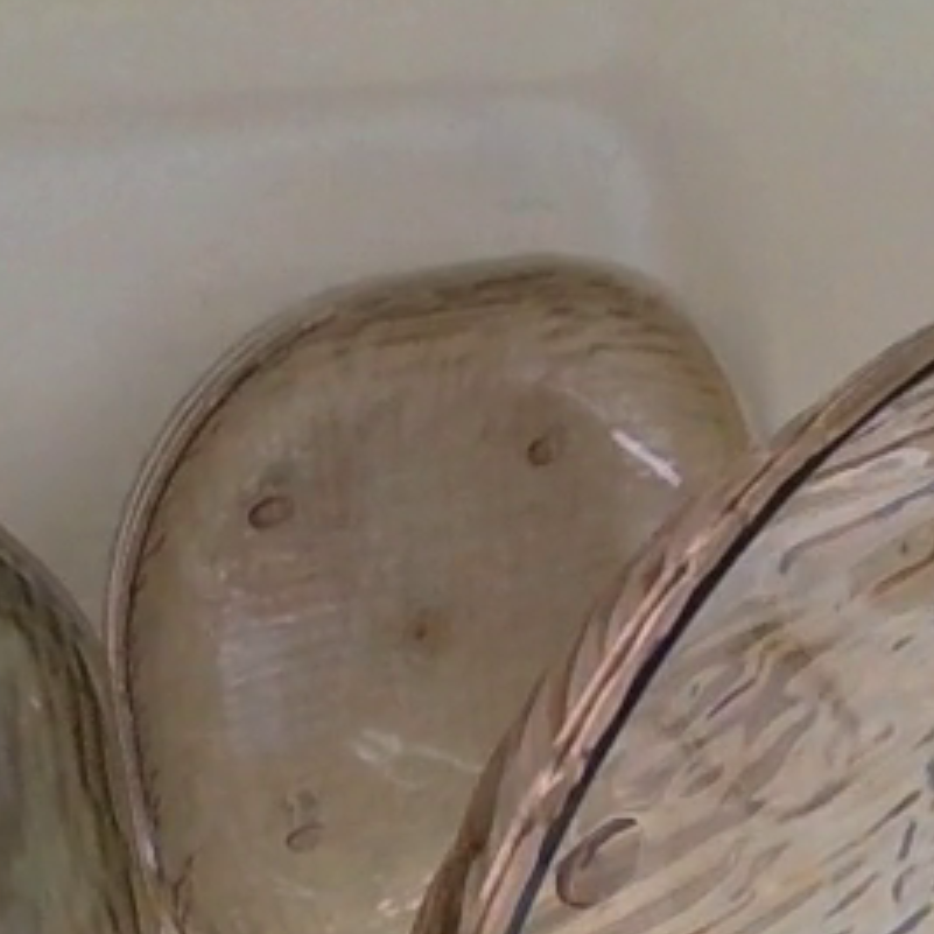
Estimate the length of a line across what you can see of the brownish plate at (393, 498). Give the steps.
True size ~ 15.2 cm
Edge pixels: (165, 894), (568, 263)
Size in pixels = sqrt((568 - 165)**2 + (894 - 263)**2) = 749 px
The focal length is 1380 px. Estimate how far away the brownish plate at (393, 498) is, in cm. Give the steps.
Depth = focal length * true size / size in pixels = 1380 * 15.2 / 749 = 28.0 cm
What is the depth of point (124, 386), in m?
0.246
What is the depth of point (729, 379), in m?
0.318
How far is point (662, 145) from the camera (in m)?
0.292
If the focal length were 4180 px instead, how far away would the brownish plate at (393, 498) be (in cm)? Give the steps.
Depth = focal length * true size / size in pixels = 4180 * 15.2 / 749 = 84.8 cm
